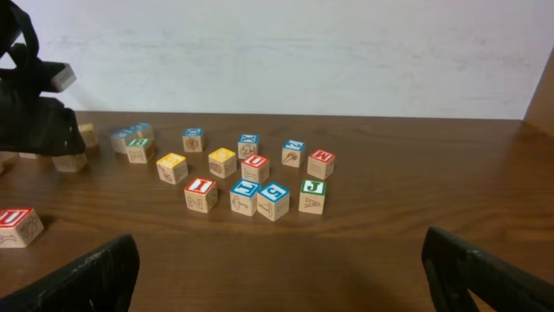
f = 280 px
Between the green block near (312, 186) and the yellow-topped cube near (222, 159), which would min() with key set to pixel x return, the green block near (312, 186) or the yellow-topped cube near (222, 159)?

the yellow-topped cube

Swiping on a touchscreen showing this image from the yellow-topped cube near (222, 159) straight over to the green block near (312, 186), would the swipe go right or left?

right

